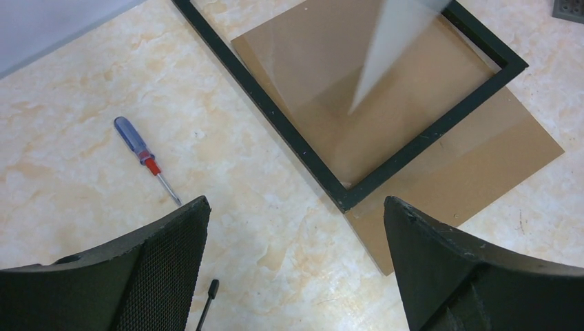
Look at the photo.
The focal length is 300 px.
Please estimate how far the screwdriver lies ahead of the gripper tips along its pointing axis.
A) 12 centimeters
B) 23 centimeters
B)

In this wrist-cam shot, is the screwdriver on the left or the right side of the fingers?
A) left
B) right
A)

